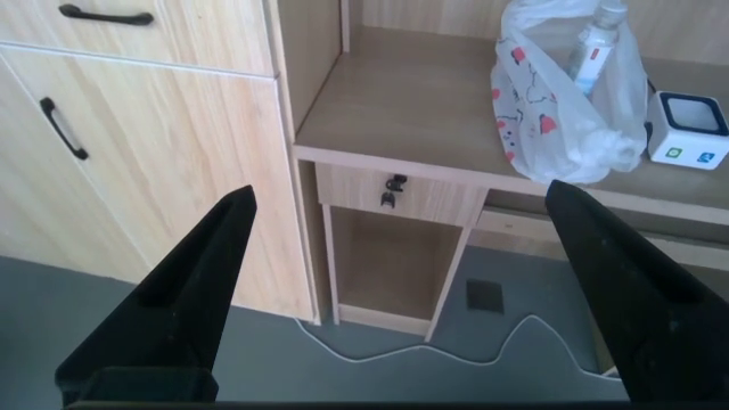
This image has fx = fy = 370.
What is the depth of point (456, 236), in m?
0.718
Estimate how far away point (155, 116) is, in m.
0.550
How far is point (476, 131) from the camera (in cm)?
58.2
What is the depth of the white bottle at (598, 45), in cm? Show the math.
True span ≈ 4.5 cm
Edge pixels: (579, 35), (609, 51)
Apparent span = √((609 − 579)² + (51 − 35)²) = 34 px
Depth = focal length × true span / apparent span = 370 × 4.5 / 34 = 49.0 cm
